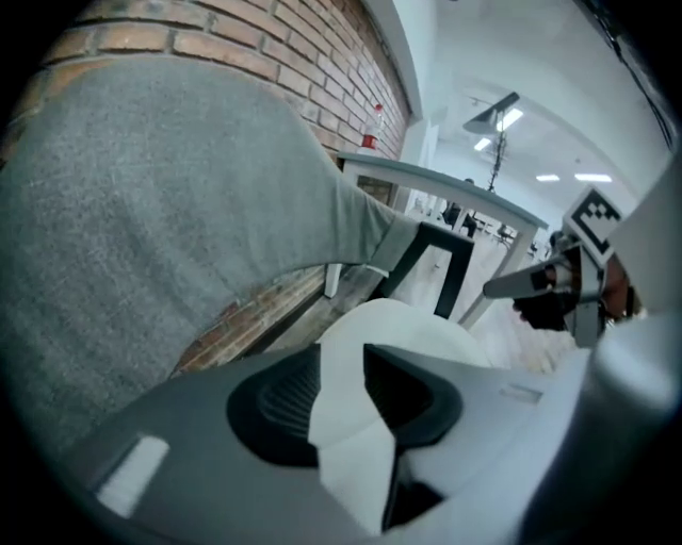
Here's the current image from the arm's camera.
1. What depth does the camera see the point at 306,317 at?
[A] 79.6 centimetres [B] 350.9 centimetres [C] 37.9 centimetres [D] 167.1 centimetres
A
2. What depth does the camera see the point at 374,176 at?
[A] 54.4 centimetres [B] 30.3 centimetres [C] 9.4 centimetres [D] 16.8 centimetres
A
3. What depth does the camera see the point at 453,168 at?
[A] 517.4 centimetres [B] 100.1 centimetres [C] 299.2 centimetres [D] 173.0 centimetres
C
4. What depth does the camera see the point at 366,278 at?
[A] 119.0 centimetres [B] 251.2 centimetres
A
